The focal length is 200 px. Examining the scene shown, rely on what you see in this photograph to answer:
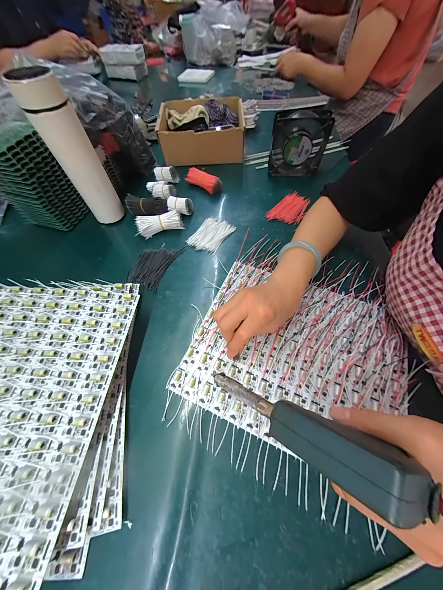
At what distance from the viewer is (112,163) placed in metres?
0.450

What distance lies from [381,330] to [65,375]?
42.6cm

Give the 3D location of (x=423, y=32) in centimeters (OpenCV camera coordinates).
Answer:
(66.4, -86.7, 65.4)

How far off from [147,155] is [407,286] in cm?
57.6

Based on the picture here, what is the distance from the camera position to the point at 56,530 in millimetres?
173

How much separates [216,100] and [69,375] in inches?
27.39

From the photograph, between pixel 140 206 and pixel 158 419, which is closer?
pixel 158 419

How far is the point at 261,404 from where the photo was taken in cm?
17.5

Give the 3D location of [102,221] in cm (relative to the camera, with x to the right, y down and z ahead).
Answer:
(-25.7, -16.0, 43.1)

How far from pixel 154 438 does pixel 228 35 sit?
5.368 feet

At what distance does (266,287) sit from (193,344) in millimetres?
139

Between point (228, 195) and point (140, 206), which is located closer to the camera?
point (140, 206)

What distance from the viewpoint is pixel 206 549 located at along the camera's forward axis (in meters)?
0.198

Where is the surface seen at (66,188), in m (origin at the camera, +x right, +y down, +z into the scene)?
(-0.310, -0.213, 0.397)

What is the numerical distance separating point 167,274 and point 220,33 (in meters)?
1.335

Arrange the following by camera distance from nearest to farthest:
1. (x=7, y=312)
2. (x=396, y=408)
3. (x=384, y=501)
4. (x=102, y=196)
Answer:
1. (x=384, y=501)
2. (x=396, y=408)
3. (x=7, y=312)
4. (x=102, y=196)

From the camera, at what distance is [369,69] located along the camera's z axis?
72.4 cm

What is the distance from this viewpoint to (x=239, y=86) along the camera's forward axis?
0.827m

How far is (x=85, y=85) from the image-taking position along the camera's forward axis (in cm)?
34.3

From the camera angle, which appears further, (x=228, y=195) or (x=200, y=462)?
(x=228, y=195)

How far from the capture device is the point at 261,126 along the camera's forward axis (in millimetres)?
611

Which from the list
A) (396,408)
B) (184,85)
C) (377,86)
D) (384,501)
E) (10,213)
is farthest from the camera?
(184,85)

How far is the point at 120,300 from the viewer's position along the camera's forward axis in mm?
291
